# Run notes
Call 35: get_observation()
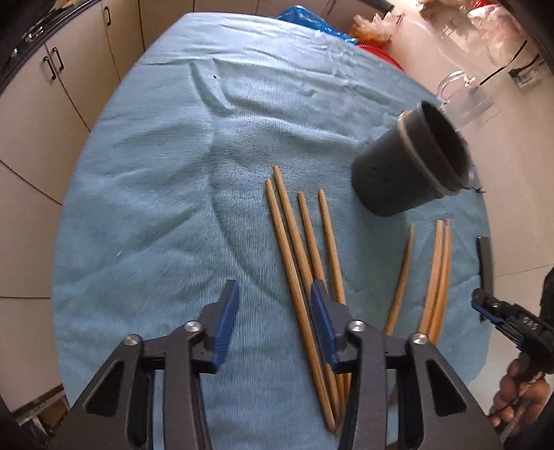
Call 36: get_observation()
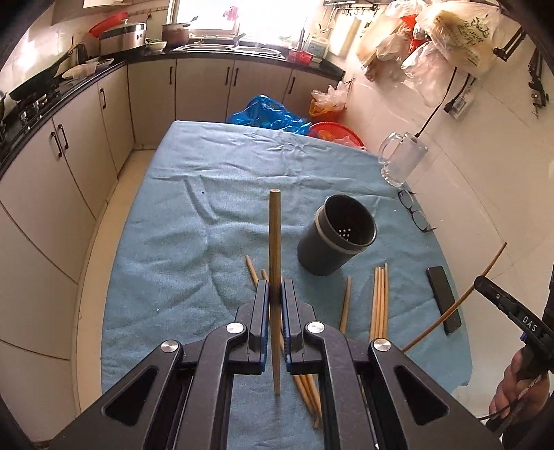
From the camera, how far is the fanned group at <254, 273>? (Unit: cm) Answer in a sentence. The picture puts the fanned group at <254, 273> at a depth of 28.6 cm.
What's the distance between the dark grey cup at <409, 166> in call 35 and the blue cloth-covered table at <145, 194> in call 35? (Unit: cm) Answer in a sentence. Between the dark grey cup at <409, 166> in call 35 and the blue cloth-covered table at <145, 194> in call 35, the distance is 20.3 cm.
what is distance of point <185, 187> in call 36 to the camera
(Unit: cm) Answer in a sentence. As far as I can tell, point <185, 187> in call 36 is 34.5 cm from the camera.
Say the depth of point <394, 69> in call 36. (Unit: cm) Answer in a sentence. The depth of point <394, 69> in call 36 is 63.7 cm.
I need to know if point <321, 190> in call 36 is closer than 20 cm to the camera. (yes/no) no
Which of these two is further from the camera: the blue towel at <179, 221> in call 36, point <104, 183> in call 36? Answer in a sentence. Comparing how far the blue towel at <179, 221> in call 36 and point <104, 183> in call 36 are from the camera, the farther is point <104, 183> in call 36.
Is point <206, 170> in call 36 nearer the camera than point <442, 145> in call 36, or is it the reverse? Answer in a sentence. When point <206, 170> in call 36 and point <442, 145> in call 36 are compared by distance to the camera, the closer is point <206, 170> in call 36.
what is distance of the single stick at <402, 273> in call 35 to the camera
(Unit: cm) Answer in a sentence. Along the camera's viewing axis, the single stick at <402, 273> in call 35 is 18.8 cm out.
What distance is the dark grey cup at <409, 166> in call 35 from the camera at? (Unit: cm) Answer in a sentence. The distance between the camera and the dark grey cup at <409, 166> in call 35 comes out to 13.0 cm.
